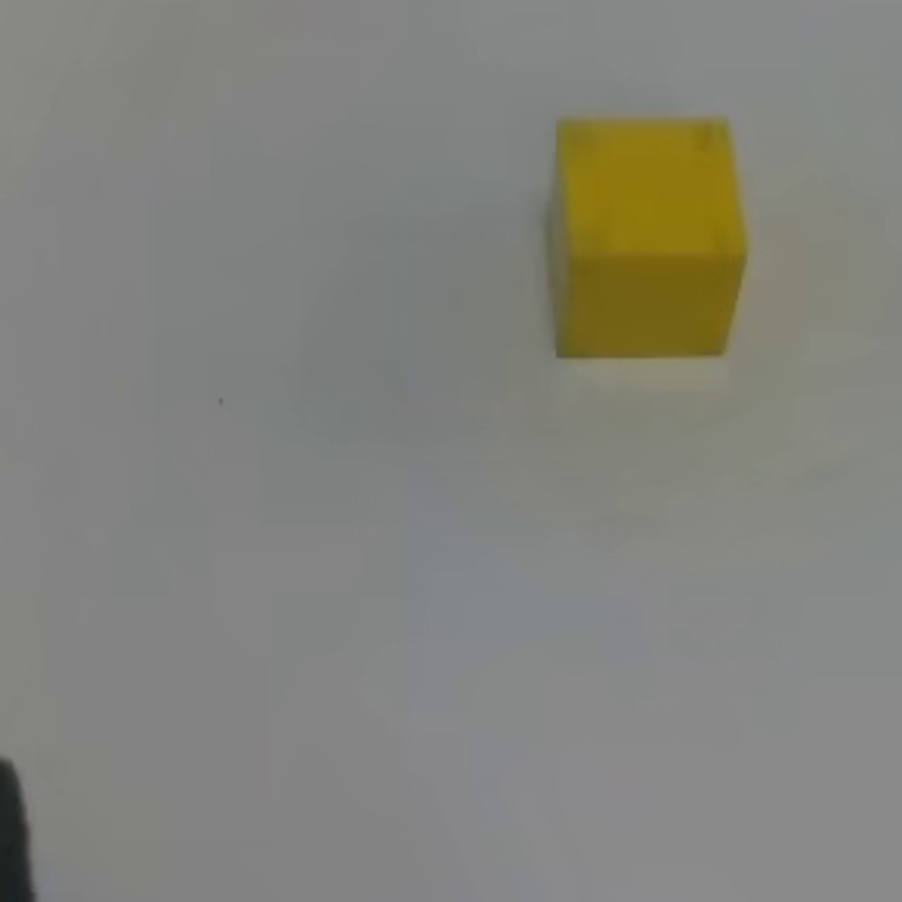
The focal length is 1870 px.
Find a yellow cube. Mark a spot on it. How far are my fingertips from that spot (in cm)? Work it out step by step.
Where the fingertips would meet: pixel (673, 817), depth ≈ 12.4 cm
Yellow cube: pixel (650, 242), depth ≈ 41.1 cm
Forward = object depth - fingertip depth = 41.1 - 12.4 = 28.7 cm
Right of the fingertips ≈ 0.3 cm
Down from the fingertips ≈ -5.6 cm
Distance = sqrt(forward^2 + right^2 + down^2) = sqrt(28.7^2 + 0.3^2 + (-5.6)^2) = 29.2 cm
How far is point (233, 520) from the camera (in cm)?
40.9
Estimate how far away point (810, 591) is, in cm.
40.9
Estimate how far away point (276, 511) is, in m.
0.411
